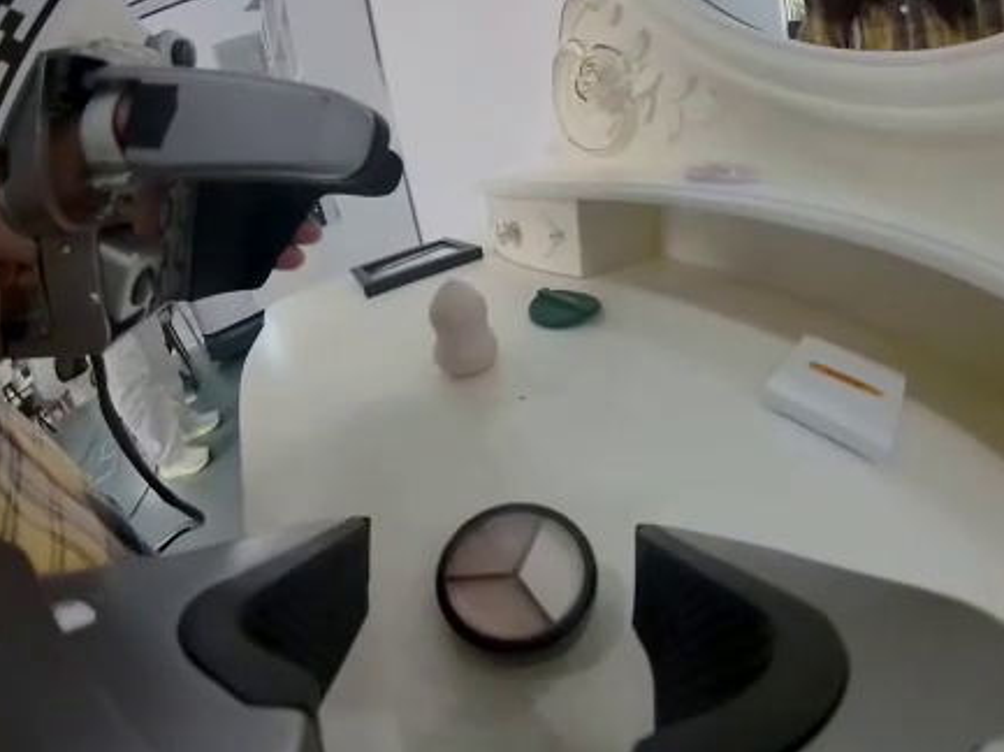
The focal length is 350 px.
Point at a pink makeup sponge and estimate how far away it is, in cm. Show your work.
Position in the image: (460, 328)
Endpoints: (457, 278), (469, 377)
Span in pixels = sqrt((469 - 457)**2 + (377 - 278)**2) = 100 px
True span ~ 6.0 cm
Depth = focal length * true span / span in pixels = 350 * 6.0 / 100 = 21.0 cm
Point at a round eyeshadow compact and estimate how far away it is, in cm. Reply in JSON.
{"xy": [513, 579], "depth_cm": 9.7}
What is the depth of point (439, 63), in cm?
59.3
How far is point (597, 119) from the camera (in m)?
0.333
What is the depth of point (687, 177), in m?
0.207
